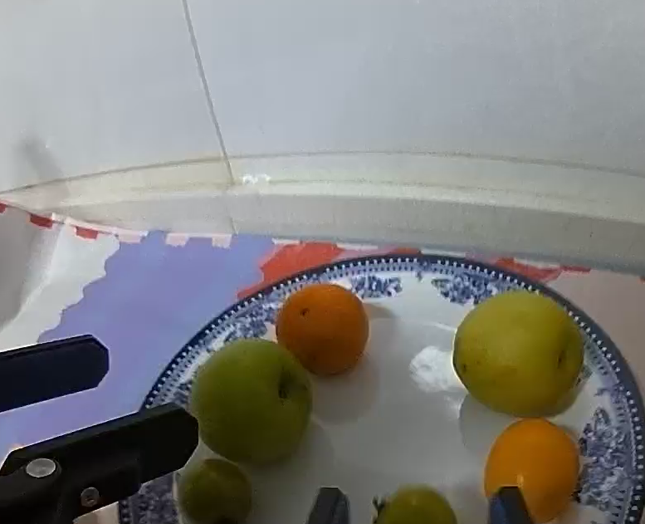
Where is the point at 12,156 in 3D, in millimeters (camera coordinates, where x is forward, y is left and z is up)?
(442, 314, 120)

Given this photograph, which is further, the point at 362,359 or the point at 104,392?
the point at 104,392

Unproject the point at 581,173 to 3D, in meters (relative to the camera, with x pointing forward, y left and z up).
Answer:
(0.228, -0.125, 0.048)

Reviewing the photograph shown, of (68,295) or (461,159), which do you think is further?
(68,295)

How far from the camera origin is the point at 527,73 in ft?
0.704

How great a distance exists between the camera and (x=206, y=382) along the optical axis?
185 millimetres

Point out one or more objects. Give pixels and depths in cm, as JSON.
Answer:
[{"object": "yellow-green apple", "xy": [516, 351], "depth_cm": 16.5}, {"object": "small green tomato", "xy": [215, 497], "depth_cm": 16.7}, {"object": "big green apple", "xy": [251, 400], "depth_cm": 17.5}, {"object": "blue-and-white plate", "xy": [619, 457], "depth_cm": 14.7}, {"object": "small orange", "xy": [532, 467], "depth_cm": 13.8}]

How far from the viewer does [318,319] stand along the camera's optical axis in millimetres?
214

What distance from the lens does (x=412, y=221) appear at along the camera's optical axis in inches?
10.82

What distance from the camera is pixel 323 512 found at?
0.095 m

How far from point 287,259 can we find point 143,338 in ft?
0.321

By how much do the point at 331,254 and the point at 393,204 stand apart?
4.7cm

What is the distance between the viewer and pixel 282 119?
293 millimetres

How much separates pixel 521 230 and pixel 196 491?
0.194 metres

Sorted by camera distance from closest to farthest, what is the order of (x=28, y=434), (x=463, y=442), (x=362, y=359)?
(x=463, y=442) < (x=362, y=359) < (x=28, y=434)

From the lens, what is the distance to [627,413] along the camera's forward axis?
0.521ft

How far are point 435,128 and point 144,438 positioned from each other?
8.06 inches

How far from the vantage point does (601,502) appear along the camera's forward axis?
5.33 inches
